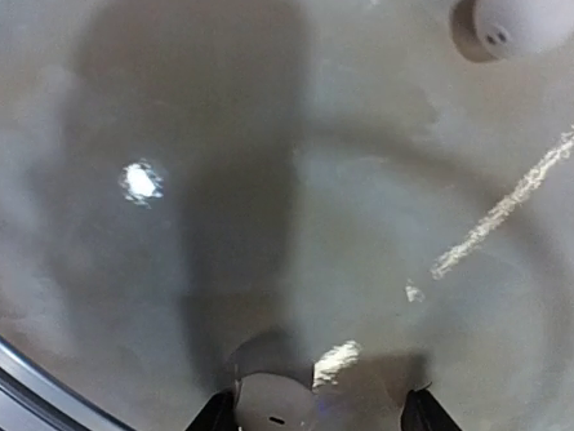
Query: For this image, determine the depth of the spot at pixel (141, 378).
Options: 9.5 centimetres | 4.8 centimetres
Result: 9.5 centimetres
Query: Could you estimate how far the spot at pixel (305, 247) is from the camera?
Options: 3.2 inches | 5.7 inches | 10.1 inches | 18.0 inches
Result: 3.2 inches
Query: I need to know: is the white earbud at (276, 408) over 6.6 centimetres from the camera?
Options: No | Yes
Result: Yes
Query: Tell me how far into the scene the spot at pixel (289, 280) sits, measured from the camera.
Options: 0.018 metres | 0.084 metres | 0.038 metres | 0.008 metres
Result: 0.084 metres
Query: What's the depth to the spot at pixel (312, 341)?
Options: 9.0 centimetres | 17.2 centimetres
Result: 9.0 centimetres
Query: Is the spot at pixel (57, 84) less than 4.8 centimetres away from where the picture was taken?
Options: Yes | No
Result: No
